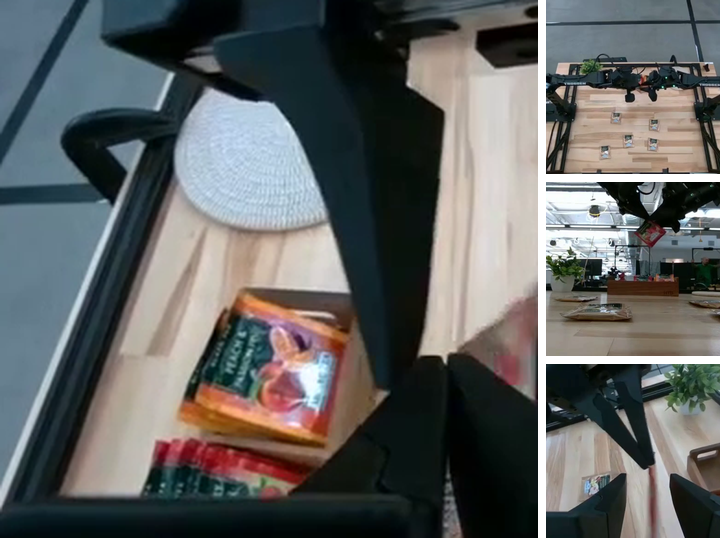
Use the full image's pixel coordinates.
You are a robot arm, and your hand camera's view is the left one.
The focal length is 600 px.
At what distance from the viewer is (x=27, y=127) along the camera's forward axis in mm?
2236

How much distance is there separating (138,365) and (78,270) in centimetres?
141.0

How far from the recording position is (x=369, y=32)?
0.420ft

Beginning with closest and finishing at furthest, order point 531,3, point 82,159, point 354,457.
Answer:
point 354,457
point 531,3
point 82,159

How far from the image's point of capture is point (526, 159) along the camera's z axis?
39.2 centimetres

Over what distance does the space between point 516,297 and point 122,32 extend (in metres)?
0.28

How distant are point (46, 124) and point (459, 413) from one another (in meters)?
2.31

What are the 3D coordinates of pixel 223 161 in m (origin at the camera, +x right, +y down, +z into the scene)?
(-0.033, -0.085, 0.491)

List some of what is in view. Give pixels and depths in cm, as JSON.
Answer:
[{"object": "round pale disc", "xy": [257, 162], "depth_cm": 47.7}, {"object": "orange packet", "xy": [275, 370], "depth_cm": 32.1}]

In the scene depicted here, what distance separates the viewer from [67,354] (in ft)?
1.45

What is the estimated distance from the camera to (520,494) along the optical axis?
58mm

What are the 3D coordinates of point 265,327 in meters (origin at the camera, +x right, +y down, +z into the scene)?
(0.000, 0.032, 0.331)

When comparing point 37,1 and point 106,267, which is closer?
point 106,267

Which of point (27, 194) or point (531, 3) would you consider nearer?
point (531, 3)

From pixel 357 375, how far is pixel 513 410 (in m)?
0.27

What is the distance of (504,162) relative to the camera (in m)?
0.40

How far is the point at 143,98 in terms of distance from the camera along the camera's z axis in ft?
6.90

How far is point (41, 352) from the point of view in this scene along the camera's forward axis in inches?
65.47
